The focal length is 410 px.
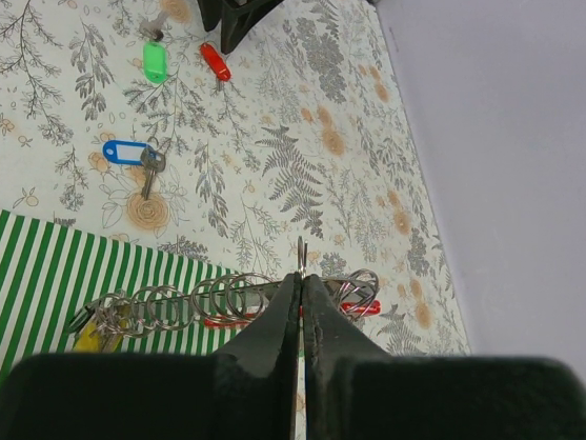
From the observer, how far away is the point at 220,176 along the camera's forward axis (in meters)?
0.447

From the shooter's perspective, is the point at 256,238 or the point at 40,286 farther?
the point at 256,238

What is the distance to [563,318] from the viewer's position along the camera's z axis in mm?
593

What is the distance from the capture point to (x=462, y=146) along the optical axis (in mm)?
732

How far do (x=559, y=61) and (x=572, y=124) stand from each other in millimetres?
104

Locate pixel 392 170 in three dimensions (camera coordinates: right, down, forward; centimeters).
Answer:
(16.8, -8.4, 69.0)

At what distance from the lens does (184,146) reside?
430mm

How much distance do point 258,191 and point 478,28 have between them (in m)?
0.540

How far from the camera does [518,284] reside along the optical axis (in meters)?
0.644

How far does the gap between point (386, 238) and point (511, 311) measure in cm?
24.9

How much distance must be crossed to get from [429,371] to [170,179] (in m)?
0.399

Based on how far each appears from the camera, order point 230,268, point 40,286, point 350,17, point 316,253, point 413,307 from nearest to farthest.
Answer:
point 40,286 < point 230,268 < point 316,253 < point 413,307 < point 350,17

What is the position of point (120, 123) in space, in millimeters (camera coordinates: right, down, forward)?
(-161, -90, 391)

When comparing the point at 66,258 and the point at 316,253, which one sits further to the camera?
the point at 316,253

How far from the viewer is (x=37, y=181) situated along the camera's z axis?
0.327 metres

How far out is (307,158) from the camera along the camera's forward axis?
0.553m

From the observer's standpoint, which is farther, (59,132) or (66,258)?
(59,132)

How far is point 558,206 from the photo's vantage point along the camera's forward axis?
0.609m

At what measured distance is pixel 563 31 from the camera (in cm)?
62.0

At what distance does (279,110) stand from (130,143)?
0.221 metres

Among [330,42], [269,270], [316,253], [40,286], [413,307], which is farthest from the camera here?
[330,42]

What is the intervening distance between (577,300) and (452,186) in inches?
10.63

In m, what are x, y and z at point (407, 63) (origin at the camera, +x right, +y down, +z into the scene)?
(0.233, -0.317, 0.834)
